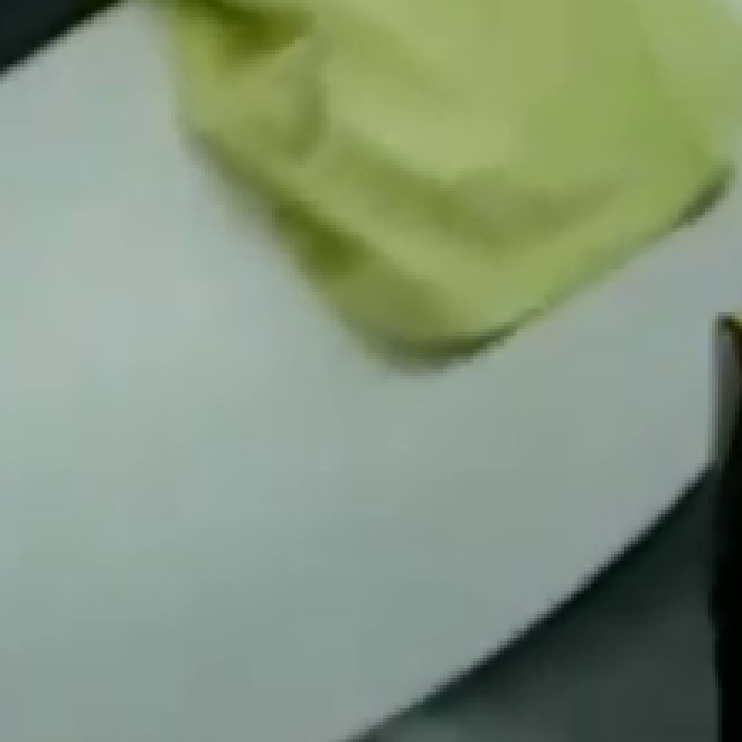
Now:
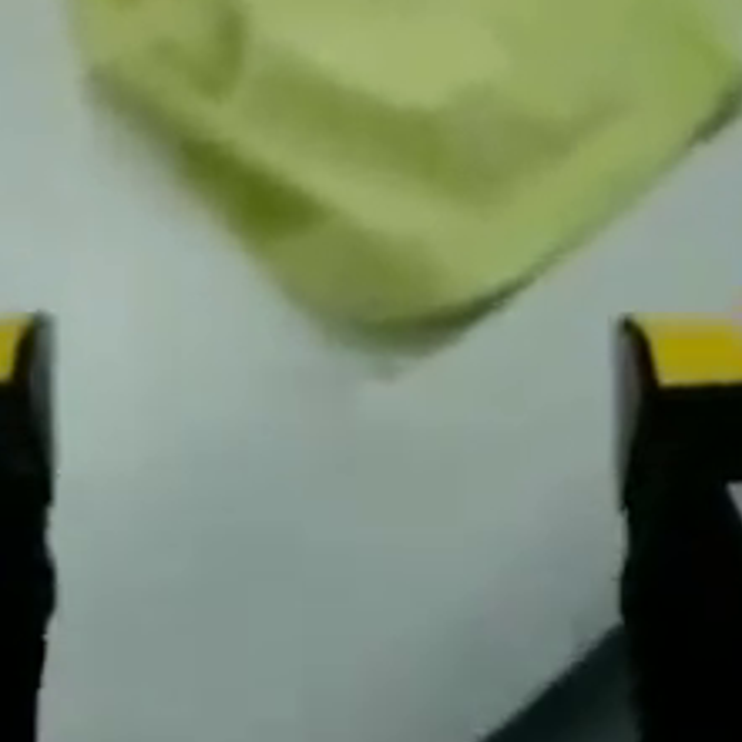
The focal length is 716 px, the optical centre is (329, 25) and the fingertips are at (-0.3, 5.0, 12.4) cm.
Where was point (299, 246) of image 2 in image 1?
[351, 285]
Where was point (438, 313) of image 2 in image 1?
[449, 344]
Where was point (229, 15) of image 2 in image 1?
[314, 100]
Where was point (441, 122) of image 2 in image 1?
[465, 193]
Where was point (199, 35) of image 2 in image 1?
[290, 115]
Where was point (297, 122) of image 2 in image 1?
[355, 185]
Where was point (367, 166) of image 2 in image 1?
[409, 224]
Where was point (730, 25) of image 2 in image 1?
[721, 133]
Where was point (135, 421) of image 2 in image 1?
[201, 419]
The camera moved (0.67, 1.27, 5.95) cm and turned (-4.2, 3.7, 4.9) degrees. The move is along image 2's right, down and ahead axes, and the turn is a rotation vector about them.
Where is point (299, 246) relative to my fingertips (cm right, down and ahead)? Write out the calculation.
Same point in image 1: (351, 285)
Lens distortion: too large to triangulate
Estimated depth ≈ 18.5 cm
Right of the camera ≈ -0.8 cm
Down from the camera ≈ 5.9 cm
From the fingertips = (right, down, depth) - fingertips = (-0.8, 5.9, 18.5) - (-0.3, 5.0, 12.4) = (-0.5, 0.9, 6.1) cm
Would closing now pinch that exact spot? no
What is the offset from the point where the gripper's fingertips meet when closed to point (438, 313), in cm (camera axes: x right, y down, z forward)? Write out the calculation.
Same point in image 1: (449, 344)
Lens distortion: too large to triangulate
Estimated depth ≈ 17.9 cm
Right of the camera ≈ 2.9 cm
Down from the camera ≈ 7.7 cm
From the fingertips = (right, down, depth) - fingertips = (2.9, 7.7, 17.9) - (-0.3, 5.0, 12.4) = (3.2, 2.7, 5.5) cm
Would closing now pinch that exact spot? no
